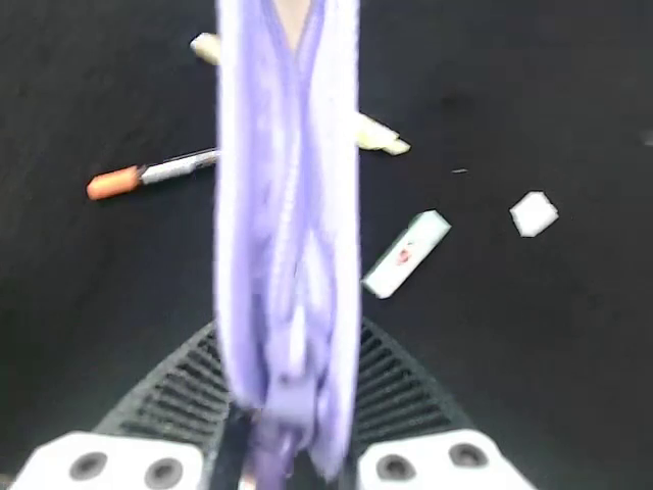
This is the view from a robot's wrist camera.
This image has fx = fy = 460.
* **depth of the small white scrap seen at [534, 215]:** 0.315 metres
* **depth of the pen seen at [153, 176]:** 0.285 metres
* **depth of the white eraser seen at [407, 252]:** 0.292 metres
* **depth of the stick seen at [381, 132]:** 0.299 metres
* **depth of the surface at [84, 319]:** 0.279 metres
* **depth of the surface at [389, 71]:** 0.309 metres
